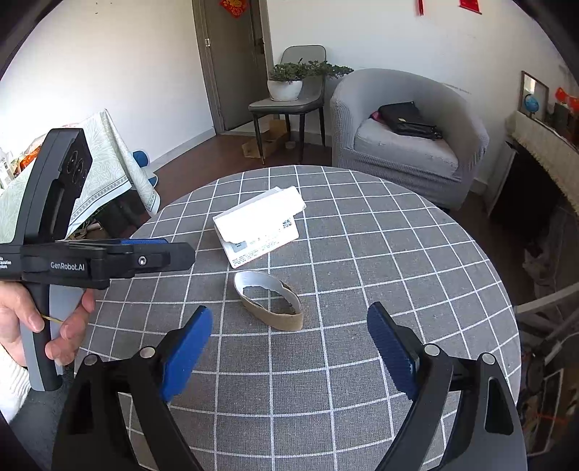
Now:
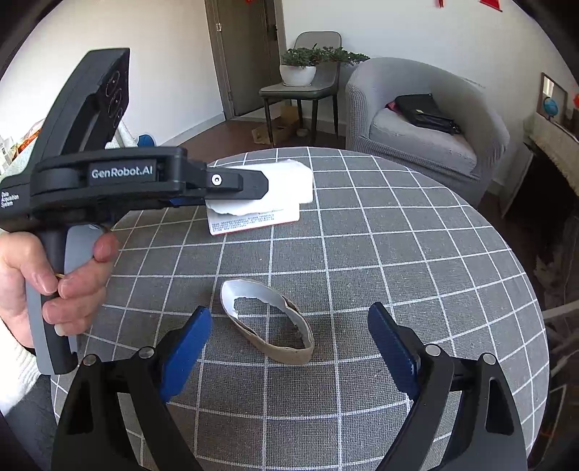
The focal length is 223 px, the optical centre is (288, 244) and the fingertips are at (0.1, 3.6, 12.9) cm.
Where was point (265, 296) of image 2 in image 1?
[266, 283]
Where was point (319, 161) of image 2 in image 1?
[305, 178]
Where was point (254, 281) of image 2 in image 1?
[258, 272]
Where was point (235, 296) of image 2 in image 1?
[243, 285]
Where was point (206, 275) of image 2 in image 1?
[218, 272]
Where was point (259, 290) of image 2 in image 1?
[262, 278]
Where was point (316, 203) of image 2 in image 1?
[302, 213]
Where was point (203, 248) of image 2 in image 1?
[214, 252]
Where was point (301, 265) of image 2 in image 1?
[293, 260]
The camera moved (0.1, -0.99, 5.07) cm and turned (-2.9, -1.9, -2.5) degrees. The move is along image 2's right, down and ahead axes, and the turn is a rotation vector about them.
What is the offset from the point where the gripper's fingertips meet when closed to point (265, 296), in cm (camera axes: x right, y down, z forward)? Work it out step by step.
Same point in image 1: (266, 283)
Lens distortion: small
Without the rotation = (266, 283) rotated by (2.9, 1.9, 2.5) degrees = (272, 271)
Disparity in y = 271 - 296 = -25 px
Pixels from centre = 271 - 244 = 27 px
Depth = (focal length × move down - pixels from centre × move ahead) / disparity = (223 × (-0.99) - 27 × 5.07) / (-25) = (-220.77 - 136.89) / (-25) = -357.66 / (-25) = 14.3 cm
Right of the camera = (x - centre x) × depth / focal length = (265 - 288) × 14.3 / 223 = -1.5 cm
Down from the camera = (y - centre y) × depth / focal length = (296 - 244) × 14.3 / 223 = 3.3 cm
Offset = (right, down, depth) - fingertips = (-1.5, 3.3, 14.3) - (0.1, 3.6, 12.9) = (-1.6, -0.3, 1.4) cm
Between the fingers? maybe
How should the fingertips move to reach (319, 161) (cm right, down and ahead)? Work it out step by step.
Same point in image 1: (305, 178)
Lens distortion: small
Without the rotation = (305, 178) rotated by (2.9, 1.9, 2.5) degrees = (316, 166)
Disparity in y = 166 - 161 = 5 px, too small to triangulate
Depth ≈ 25.2 cm
Right of the camera ≈ 3.6 cm
Down from the camera ≈ -9.9 cm
Offset = (right, down, depth) - fingertips = (3.6, -9.9, 25.2) - (0.1, 3.6, 12.9) = (3.5, -13.5, 12.3) cm
Between the fingers? no
